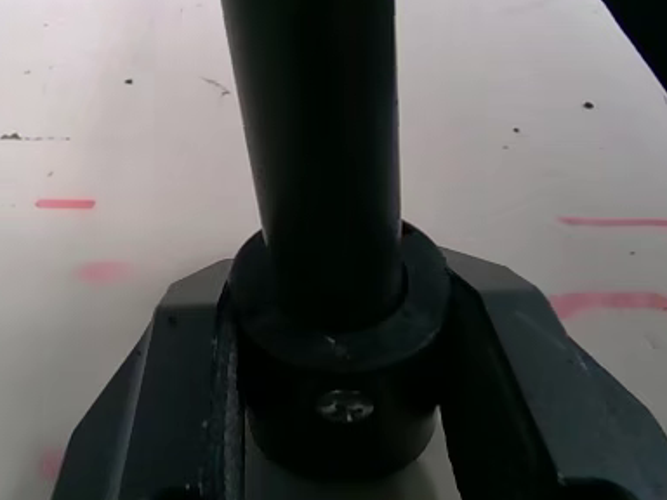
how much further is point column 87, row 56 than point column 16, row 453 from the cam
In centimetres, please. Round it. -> Roughly 7 cm.
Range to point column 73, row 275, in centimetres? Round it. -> Roughly 12 cm.
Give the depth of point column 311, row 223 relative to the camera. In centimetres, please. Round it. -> Roughly 7 cm.
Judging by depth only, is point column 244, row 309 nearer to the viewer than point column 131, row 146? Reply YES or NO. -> YES.
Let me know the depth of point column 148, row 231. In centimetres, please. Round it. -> Roughly 13 cm.
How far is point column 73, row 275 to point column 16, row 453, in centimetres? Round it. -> Roughly 3 cm.
